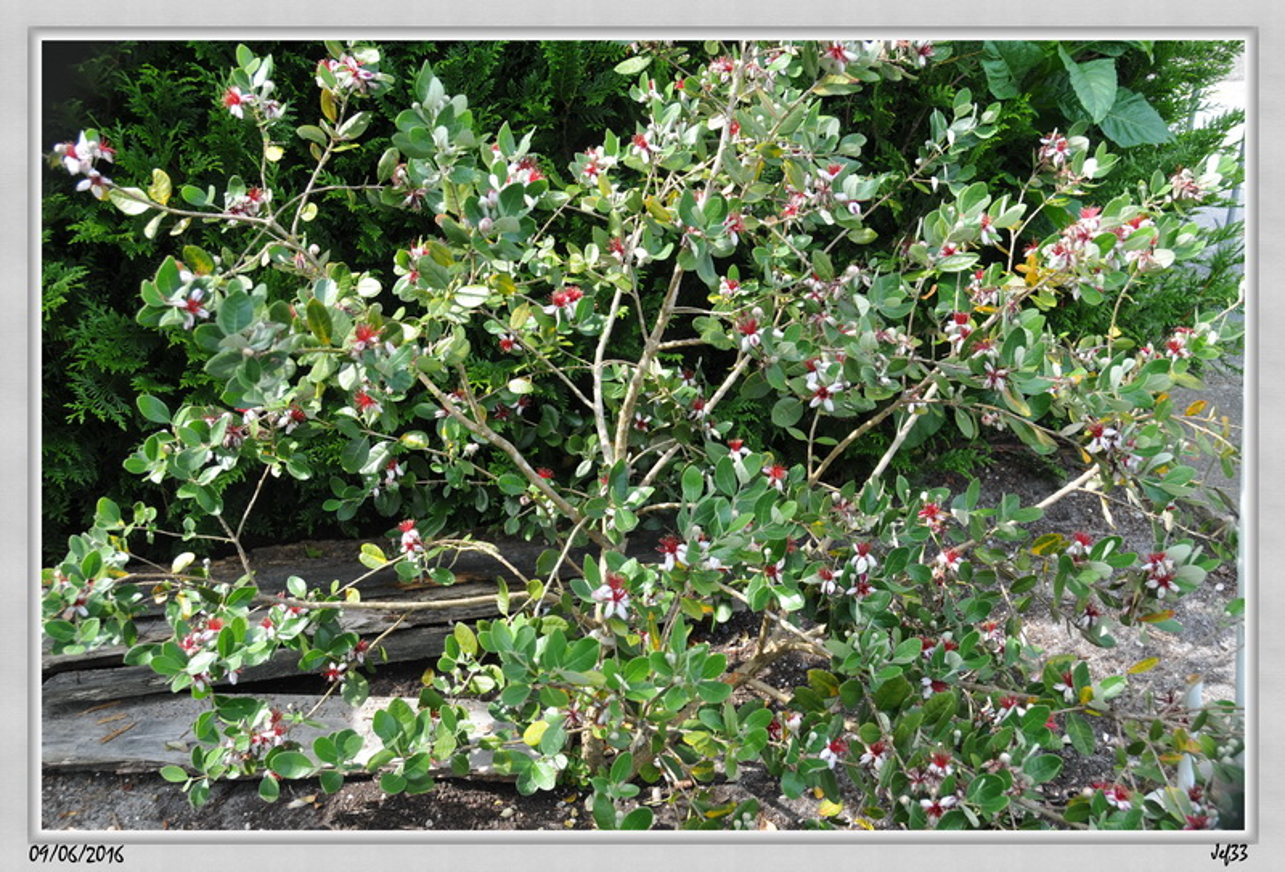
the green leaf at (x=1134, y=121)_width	0.06 meters
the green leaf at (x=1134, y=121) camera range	1.27 meters
